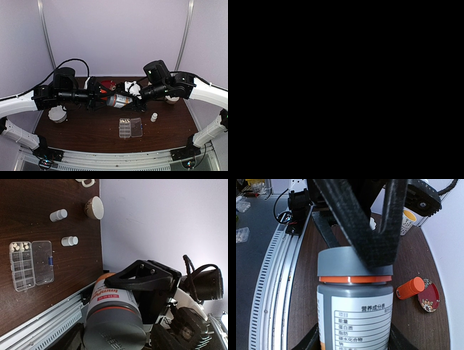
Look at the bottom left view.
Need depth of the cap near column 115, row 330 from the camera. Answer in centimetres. 7.6 cm.
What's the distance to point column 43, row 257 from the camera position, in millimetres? 326 mm.
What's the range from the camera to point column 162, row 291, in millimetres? 155 mm.
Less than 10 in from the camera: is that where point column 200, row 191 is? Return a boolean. False
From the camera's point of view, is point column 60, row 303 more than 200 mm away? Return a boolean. True
